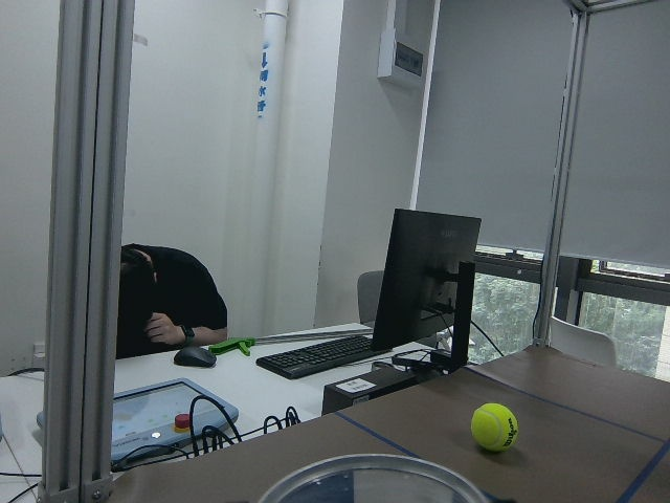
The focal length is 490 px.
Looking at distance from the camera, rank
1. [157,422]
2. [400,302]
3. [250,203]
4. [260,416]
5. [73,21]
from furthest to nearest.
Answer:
[250,203] → [400,302] → [260,416] → [157,422] → [73,21]

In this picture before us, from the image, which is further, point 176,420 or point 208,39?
point 208,39

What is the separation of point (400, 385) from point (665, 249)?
5.770ft

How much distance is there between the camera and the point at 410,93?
2841 mm

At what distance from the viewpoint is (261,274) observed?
2686 millimetres

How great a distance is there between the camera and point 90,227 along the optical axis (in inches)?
19.26

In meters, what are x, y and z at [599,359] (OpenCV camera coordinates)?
(1.053, 0.424, 1.934)

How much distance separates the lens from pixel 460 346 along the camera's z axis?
120.9 cm

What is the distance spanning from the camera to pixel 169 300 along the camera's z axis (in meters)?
1.569

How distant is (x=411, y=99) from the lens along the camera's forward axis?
2.854 metres

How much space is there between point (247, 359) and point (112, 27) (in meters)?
0.985

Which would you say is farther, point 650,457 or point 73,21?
point 650,457

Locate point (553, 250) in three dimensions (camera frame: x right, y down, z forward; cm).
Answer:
(58.9, -0.7, 131.2)

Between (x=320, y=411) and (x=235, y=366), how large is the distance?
32.6 cm

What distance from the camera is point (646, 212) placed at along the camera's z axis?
2.228 m

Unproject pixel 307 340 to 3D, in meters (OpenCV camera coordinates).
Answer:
(-0.089, 0.277, 1.558)

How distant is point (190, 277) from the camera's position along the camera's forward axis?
163.3 centimetres

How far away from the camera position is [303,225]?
254.8 centimetres

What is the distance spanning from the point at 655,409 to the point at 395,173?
2044 mm

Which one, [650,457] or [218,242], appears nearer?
[650,457]

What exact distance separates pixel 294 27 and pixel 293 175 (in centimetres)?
78.7

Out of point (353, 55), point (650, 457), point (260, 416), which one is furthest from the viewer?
point (353, 55)

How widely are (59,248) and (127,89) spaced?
17.4 centimetres
